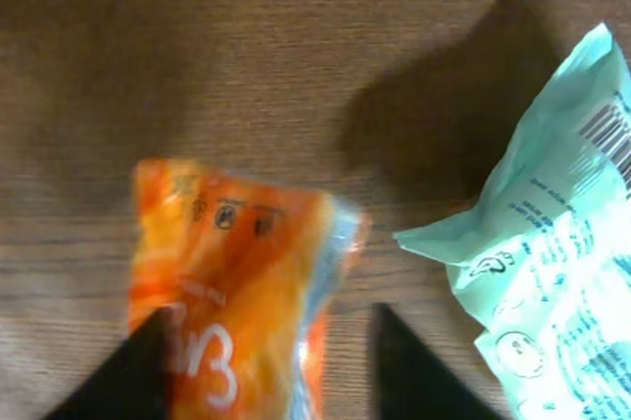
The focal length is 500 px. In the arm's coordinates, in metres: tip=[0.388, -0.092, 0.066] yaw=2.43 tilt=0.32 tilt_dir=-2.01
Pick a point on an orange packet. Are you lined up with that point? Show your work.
Orange packet: pixel (249, 245)
Spot straight below the gripper: (270, 332)
Offset right in the image ≈ -0.004 m
Offset up in the image ≈ 0.018 m
Image right, in the arm's axes = (cos(yaw), sin(yaw)) = (cos(2.43), sin(2.43)) = (-0.757, 0.653)
Image up, in the arm's axes = (-sin(yaw), cos(yaw)) = (-0.653, -0.757)
Move = offset right × image right + offset up × image up = -0.004 × (-0.757, 0.653) + 0.018 × (-0.653, -0.757) = (-0.009, -0.016) m
New position = tip + move = (0.388, -0.092) + (-0.009, -0.016) = (0.379, -0.108) m
Length of the move = √((-0.009)² + (-0.016)²) = 0.018 m
Lined up (within 0.02 m)? 0.018 < 0.02, so yes
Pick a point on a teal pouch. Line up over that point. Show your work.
Teal pouch: pixel (618, 344)
Spot straight below the gripper: (270, 332)
Offset right in the image ≈ 0.092 m
Offset up in the image ≈ -0.022 m
Image right, in the arm's axes = (cos(yaw), sin(yaw)) = (cos(2.43), sin(2.43)) = (-0.757, 0.653)
Image up, in the arm's axes = (-sin(yaw), cos(yaw)) = (-0.653, -0.757)
Move = offset right × image right + offset up × image up = 0.092 × (-0.757, 0.653) + (-0.022) × (-0.653, -0.757) = (-0.055, 0.077) m
New position = tip + move = (0.388, -0.092) + (-0.055, 0.077) = (0.333, -0.015) m
Length of the move = √((-0.055)² + 0.077²) = 0.095 m
Already lined up (within 0.02 m)? 0.095 ≥ 0.02, so no
